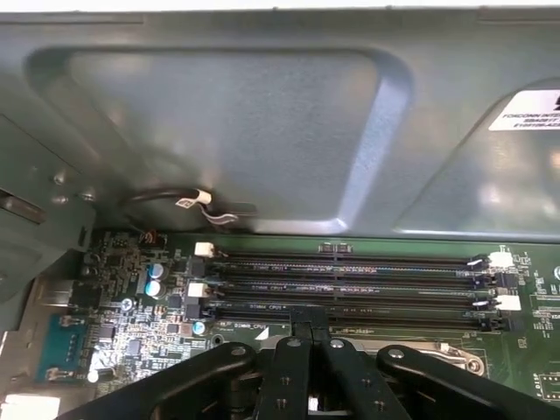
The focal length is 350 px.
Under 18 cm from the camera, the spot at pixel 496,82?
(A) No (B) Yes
B
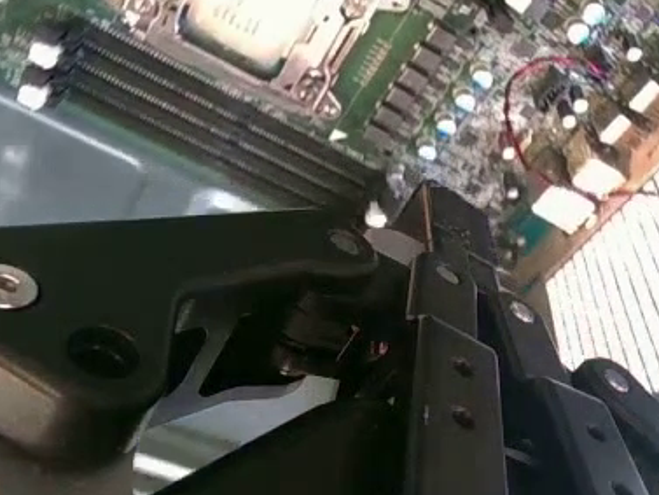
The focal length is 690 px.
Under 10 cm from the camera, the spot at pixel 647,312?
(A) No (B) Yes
A
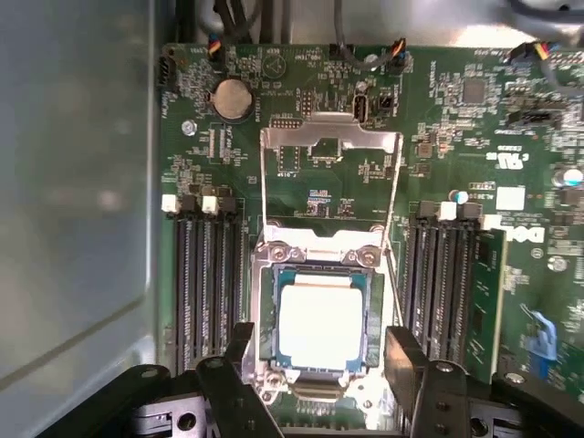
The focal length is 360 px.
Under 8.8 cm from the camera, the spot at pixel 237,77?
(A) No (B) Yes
A
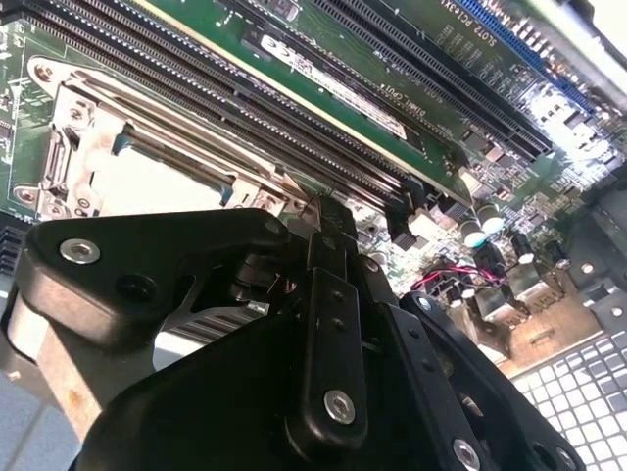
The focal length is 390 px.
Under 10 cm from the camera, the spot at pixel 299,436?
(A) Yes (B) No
A
